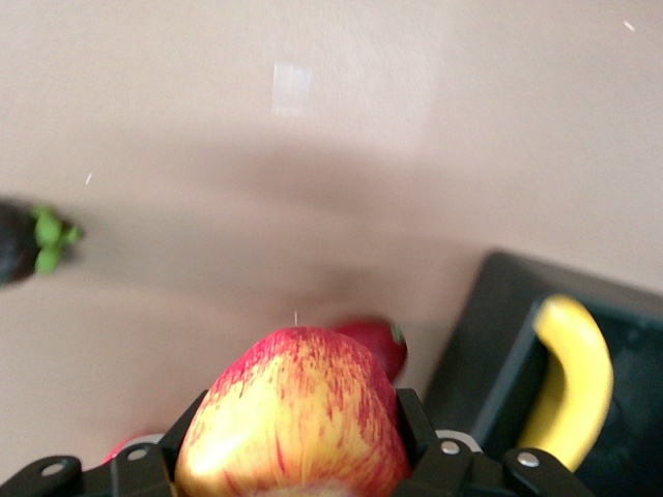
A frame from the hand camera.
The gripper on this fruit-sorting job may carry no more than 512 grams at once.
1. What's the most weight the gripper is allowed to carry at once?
It may carry up to 512 grams at once.
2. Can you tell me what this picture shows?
A black gripper is at an apple, with a banana in a dark tray and other produce-like items nearby on a pale surface.
3. How far into the scene is the surface at (175,469), counting from the camera?
around 11.0 cm
4. Please tell me the depth of the apple at (295,419) as seen from the camera.
around 10.1 cm
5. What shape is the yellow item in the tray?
Long and curved
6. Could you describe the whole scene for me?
A red and yellow apple sits at the black gripper in the foreground, with a dark red item just behind it. To the right, a banana rests in a black tray, and a dark item with a green top lies at the left edge. Everything is on a plain beige surface with soft shadows.
